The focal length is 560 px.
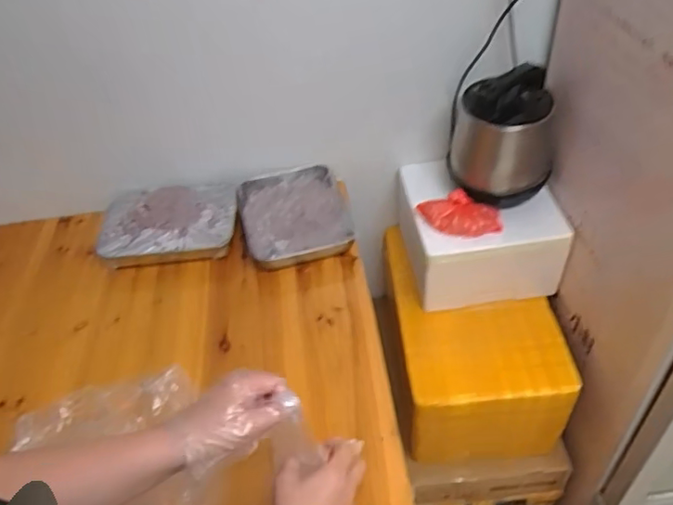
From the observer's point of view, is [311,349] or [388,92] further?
[388,92]

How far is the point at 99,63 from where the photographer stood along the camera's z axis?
1077 millimetres

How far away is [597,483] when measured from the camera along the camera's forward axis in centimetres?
112.2

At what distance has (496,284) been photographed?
3.674 ft

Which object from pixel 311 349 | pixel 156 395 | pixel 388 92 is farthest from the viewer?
pixel 388 92

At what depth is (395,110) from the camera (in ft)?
3.895

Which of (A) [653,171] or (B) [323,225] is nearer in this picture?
(A) [653,171]

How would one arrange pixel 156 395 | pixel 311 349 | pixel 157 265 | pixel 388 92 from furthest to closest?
pixel 388 92 > pixel 157 265 > pixel 311 349 > pixel 156 395

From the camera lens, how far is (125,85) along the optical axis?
1118mm

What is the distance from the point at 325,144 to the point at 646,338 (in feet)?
2.391

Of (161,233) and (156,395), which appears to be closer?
(156,395)

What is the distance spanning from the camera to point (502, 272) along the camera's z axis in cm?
108.5

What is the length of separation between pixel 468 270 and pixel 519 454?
1.313 ft

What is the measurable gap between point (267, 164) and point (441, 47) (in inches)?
16.85

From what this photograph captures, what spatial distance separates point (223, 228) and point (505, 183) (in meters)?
0.527

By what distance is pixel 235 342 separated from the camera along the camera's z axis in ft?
3.139

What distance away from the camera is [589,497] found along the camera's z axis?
114.3cm

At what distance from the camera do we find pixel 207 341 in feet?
3.162

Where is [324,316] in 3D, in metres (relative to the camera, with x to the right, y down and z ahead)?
(-0.021, 0.108, 0.947)

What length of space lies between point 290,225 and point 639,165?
23.90 inches

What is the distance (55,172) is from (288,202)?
51.9 centimetres

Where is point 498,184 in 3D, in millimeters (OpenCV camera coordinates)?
(291, -123, 1006)

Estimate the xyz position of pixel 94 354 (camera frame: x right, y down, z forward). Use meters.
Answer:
(-0.408, 0.171, 0.939)
